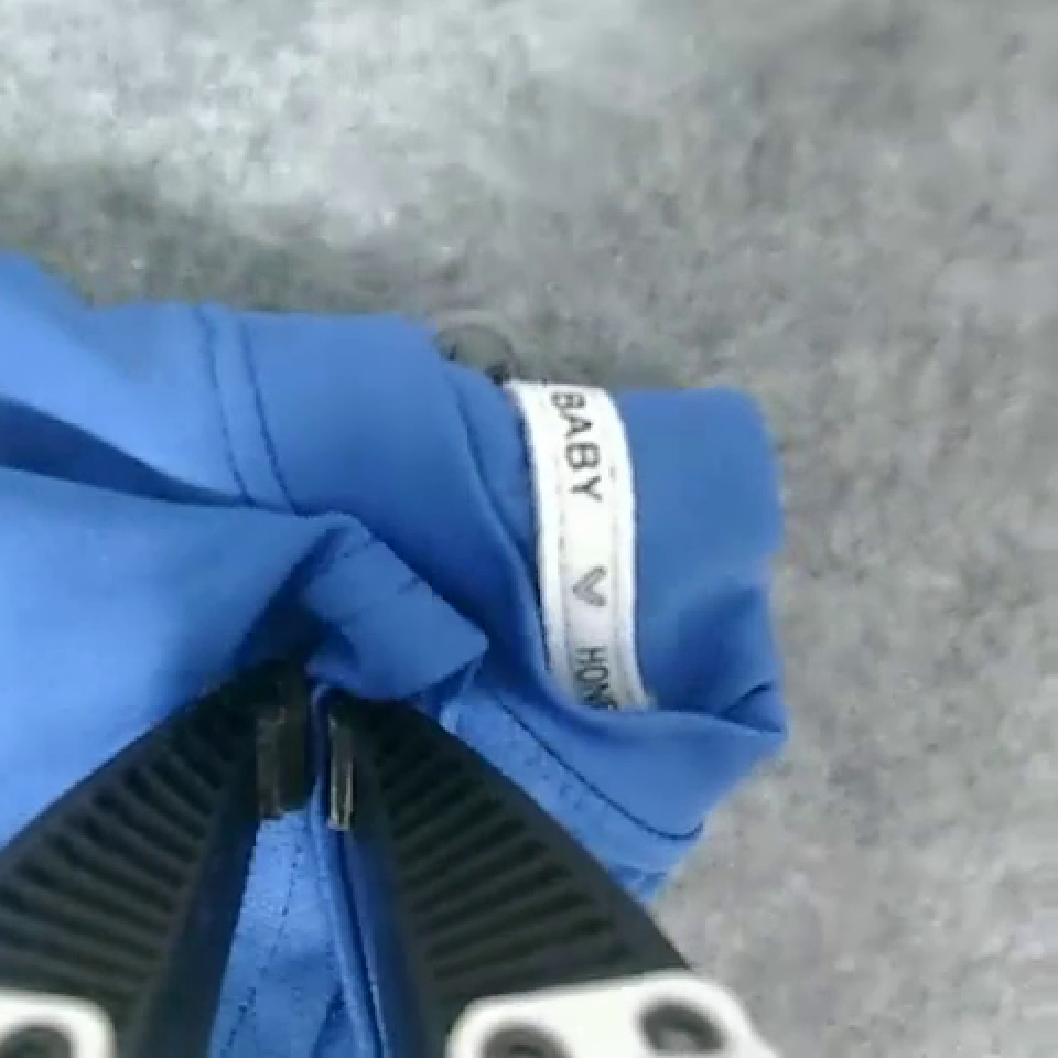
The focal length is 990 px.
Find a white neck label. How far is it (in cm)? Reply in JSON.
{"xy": [580, 541], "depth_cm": 11.4}
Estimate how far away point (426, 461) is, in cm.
11.2
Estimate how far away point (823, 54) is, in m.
0.108
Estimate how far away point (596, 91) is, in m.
0.110
